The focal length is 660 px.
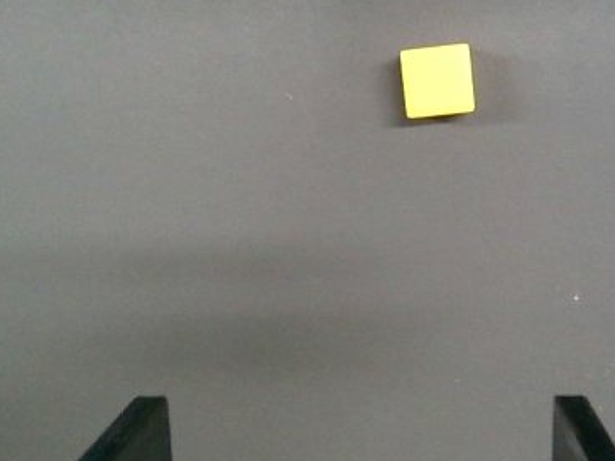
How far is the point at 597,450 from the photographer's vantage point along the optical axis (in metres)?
0.119

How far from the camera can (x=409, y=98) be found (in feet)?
1.523

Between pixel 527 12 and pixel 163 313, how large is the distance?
399 millimetres

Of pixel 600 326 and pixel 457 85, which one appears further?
pixel 600 326

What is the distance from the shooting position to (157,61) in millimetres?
548

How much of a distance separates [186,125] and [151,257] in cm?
12.0

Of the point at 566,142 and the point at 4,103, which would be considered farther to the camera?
the point at 4,103

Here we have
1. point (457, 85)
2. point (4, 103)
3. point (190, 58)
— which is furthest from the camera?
point (4, 103)

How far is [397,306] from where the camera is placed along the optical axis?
0.558m

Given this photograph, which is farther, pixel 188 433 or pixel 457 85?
pixel 188 433

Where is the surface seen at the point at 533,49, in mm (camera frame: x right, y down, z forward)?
(177, -142, 488)

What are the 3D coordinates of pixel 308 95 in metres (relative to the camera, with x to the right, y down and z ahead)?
(0.002, -0.110, 0.530)

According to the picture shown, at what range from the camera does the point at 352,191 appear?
542 millimetres

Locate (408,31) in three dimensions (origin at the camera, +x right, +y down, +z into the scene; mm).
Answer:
(80, -158, 503)

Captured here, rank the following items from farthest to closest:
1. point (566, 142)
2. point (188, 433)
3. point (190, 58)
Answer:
point (188, 433), point (190, 58), point (566, 142)

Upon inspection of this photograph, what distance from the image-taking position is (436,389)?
1.868ft

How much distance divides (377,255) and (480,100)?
0.507ft

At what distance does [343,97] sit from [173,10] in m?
0.155

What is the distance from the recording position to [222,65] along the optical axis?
53.8 cm

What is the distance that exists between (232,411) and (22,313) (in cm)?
20.7

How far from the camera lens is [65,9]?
55.3cm

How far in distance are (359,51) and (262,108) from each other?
3.62 inches

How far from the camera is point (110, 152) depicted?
57.4 cm
